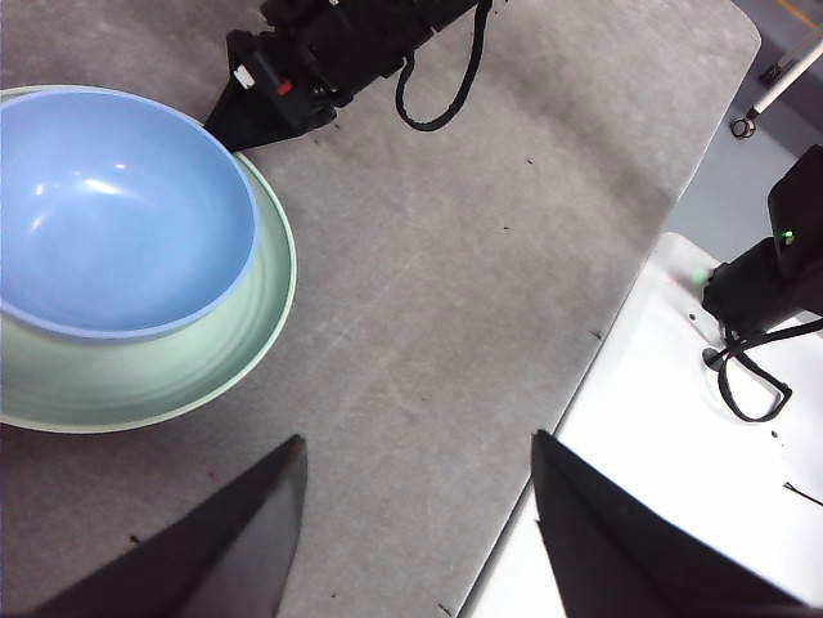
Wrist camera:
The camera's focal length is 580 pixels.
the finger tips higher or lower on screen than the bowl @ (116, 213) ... Lower.
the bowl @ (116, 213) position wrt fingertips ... 160 mm to the left, 11 mm up, 200 mm forward.
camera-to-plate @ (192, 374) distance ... 290 mm.
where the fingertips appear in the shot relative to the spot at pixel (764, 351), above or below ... Below.
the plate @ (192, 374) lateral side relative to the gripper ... Left.
